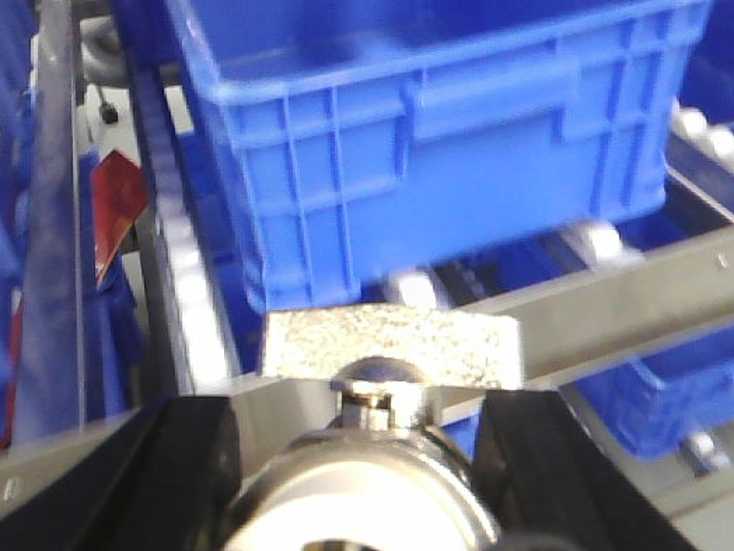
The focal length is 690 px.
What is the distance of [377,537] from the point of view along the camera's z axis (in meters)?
0.093

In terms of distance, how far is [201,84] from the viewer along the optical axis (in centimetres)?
37.5

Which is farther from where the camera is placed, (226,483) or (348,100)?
(348,100)

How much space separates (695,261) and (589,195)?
9.3cm

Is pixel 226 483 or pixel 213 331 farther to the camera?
pixel 213 331

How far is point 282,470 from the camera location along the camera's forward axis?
0.102 m

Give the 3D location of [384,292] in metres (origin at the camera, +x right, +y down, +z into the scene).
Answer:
(0.013, 0.012, 0.500)

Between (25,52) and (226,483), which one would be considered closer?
(226,483)

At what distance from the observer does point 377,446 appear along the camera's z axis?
0.348 feet

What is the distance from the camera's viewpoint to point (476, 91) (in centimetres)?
40.6

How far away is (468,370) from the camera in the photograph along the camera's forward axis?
138 millimetres

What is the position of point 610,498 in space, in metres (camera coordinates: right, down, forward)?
(0.030, 0.027, 0.088)

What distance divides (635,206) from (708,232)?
64 millimetres

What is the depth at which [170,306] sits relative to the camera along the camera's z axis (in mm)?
492

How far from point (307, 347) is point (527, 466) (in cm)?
5.6

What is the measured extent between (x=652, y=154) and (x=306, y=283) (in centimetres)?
26.9

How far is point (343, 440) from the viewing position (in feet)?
0.352
